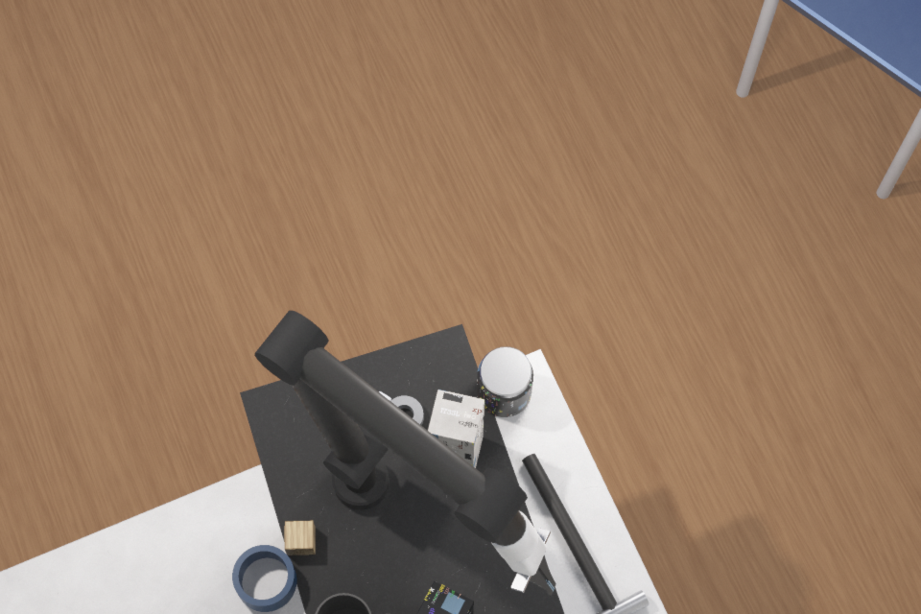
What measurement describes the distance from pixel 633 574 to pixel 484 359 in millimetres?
411

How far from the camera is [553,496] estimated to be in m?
2.70

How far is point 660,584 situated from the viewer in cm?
336.8

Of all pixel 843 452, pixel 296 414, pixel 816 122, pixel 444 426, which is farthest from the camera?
pixel 816 122

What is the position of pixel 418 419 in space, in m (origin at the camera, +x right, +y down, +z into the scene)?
(-0.067, 0.182, 2.751)

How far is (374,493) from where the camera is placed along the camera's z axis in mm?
2690

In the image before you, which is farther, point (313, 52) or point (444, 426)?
point (313, 52)

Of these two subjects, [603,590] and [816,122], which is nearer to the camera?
[603,590]

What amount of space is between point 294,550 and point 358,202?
46.46 inches

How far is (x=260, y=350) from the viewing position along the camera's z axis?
2248 mm

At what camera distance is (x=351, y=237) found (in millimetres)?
3640

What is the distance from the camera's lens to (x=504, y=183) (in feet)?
12.09

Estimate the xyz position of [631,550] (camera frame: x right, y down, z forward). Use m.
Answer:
(0.271, 0.385, 2.693)

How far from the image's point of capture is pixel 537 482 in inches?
106.70

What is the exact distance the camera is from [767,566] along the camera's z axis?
338.1 centimetres

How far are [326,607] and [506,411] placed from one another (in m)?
0.43

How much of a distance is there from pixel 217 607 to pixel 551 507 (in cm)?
54.7

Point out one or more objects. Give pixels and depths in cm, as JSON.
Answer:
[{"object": "jar", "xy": [505, 382], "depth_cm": 268.1}]
